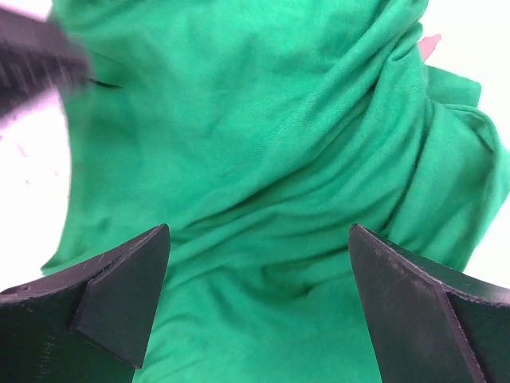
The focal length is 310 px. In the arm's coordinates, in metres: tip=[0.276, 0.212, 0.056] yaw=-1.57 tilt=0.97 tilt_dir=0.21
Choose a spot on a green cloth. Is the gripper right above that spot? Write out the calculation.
Green cloth: pixel (263, 184)
Where the gripper would land: (275, 230)
Error right in the image: about -0.004 m
Error up in the image: about 0.026 m
Image right, in the arm's axes = (cos(yaw), sin(yaw)) = (cos(-1.57), sin(-1.57)) = (0.001, -1.000)
Image up, in the arm's axes = (-sin(yaw), cos(yaw)) = (1.000, 0.001)
Move = error right * image right + error up * image up = -0.004 * (0.001, -1.000) + 0.026 * (1.000, 0.001) = (0.026, 0.004) m
New position = tip + move = (0.276, 0.212) + (0.026, 0.004) = (0.302, 0.216) m
Length of the move = sqrt(0.026^2 + 0.004^2) = 0.026 m
Lined up (within 0.02 m)? 0.026 >= 0.02, so no
